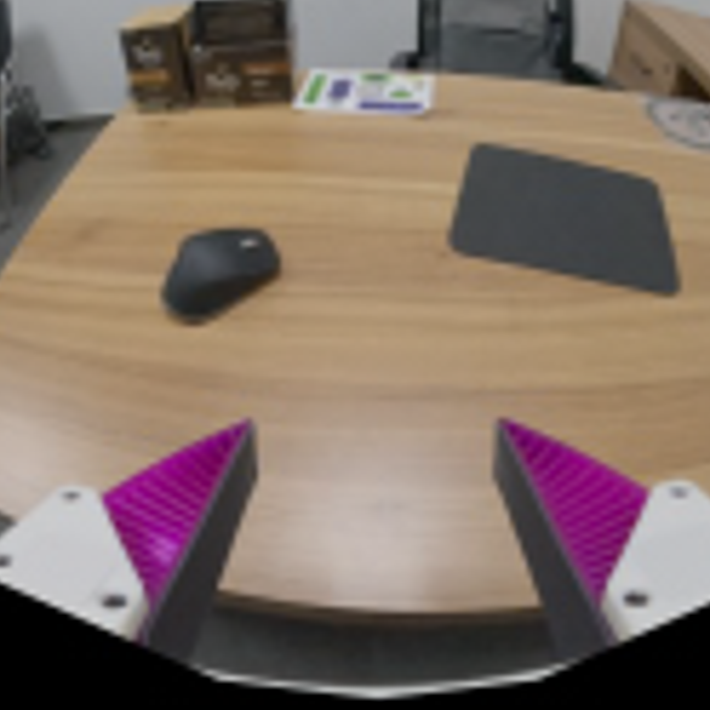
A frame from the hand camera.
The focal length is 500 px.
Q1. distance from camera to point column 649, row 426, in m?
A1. 0.364 m.

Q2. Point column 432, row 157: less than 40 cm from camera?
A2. No.

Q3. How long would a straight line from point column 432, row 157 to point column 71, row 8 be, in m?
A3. 2.009 m.

